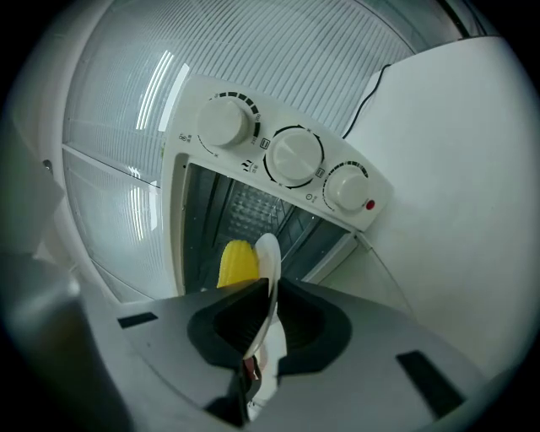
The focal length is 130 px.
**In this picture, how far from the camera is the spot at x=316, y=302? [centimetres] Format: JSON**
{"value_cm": 6.3}

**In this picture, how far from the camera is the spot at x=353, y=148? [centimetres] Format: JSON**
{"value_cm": 8.8}

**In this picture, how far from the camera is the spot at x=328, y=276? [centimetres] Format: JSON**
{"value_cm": 17.4}

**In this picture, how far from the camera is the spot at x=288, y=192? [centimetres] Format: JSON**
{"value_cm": 10.6}

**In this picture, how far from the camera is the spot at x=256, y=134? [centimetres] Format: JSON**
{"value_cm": 8.2}

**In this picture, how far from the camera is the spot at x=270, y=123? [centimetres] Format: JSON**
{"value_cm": 7.8}

